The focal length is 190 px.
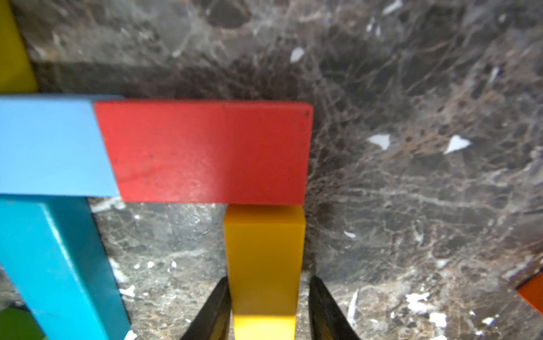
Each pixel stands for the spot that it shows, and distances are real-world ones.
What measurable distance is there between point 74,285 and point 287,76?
0.114 m

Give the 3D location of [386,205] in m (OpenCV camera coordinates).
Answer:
(0.049, 0.013, 0.080)

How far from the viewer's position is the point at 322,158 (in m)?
0.072

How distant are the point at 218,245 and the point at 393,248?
8.2cm

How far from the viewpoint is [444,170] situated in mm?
73

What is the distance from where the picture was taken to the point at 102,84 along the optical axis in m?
0.063

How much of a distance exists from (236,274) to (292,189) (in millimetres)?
41

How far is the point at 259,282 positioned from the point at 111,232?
0.070 metres

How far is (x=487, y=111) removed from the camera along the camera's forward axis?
0.065 m

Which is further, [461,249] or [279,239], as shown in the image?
[461,249]

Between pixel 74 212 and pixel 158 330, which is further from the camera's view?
pixel 158 330

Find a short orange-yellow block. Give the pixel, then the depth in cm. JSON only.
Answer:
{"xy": [265, 250], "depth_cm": 6.9}

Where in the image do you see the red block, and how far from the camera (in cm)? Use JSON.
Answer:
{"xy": [205, 153], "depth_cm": 5.5}

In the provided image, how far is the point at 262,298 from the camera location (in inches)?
3.13

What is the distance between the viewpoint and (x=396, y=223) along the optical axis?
0.272 ft

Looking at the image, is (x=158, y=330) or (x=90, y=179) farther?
(x=158, y=330)

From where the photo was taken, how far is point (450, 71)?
0.060 metres

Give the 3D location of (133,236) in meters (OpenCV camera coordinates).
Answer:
(-0.062, 0.027, 0.087)

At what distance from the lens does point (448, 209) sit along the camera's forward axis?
0.080 meters
